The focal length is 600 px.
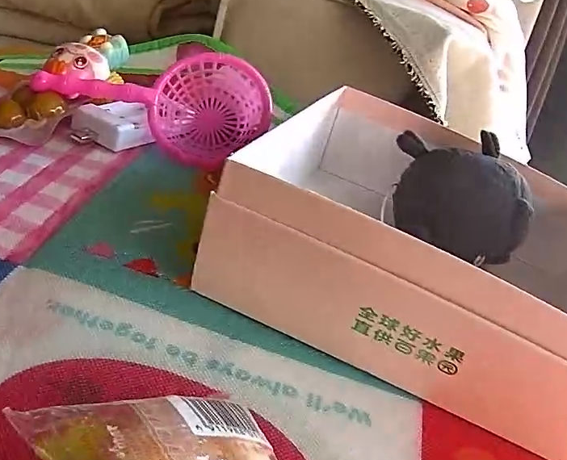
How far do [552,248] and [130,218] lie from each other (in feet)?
0.92

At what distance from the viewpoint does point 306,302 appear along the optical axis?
0.826 ft

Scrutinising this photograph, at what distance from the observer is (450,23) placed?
0.49 meters

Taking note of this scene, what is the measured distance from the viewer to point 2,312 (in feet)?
0.75

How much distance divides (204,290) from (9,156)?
0.554 ft

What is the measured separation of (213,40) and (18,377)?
15.94 inches

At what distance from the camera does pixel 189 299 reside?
268 millimetres

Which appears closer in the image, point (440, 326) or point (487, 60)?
point (440, 326)

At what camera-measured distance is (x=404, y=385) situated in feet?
0.82

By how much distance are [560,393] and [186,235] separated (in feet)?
0.65

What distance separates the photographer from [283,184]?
0.24 m

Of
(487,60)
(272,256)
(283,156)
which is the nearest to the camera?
(272,256)

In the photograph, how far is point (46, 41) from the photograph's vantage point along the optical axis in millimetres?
757

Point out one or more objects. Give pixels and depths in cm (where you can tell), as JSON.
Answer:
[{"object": "black plush toy", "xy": [465, 201], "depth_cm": 34.0}, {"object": "pink doll toy", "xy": [85, 64], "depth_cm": 38.9}, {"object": "pink open box", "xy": [404, 297], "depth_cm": 23.5}, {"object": "white box", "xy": [113, 124], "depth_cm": 37.3}, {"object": "pink toy net", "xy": [209, 107]}]

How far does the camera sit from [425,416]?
244 mm

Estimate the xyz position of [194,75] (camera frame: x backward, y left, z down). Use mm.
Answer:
(-404, 59, -108)

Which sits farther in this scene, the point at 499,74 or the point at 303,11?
the point at 499,74

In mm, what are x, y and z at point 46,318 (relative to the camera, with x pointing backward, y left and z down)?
(-232, 97, 34)
